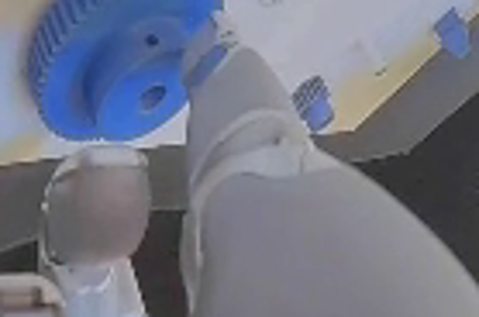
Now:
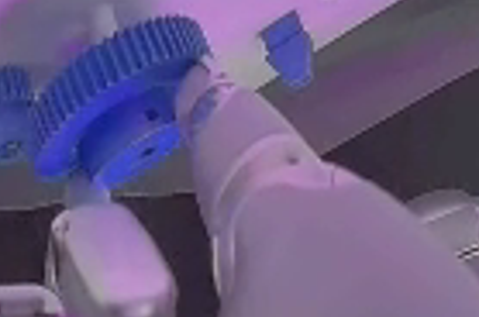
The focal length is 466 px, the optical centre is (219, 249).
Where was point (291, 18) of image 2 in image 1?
[451, 14]
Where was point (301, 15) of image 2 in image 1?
[458, 5]
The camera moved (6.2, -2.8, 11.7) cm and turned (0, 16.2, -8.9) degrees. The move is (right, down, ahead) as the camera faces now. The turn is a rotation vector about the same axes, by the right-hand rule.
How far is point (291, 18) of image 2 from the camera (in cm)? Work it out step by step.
Same point in image 1: (451, 14)
Lens distortion: too large to triangulate
Depth ≈ 19.6 cm
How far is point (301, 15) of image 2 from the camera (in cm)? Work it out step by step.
Same point in image 1: (458, 5)
Lens distortion: too large to triangulate
Depth ≈ 20.4 cm
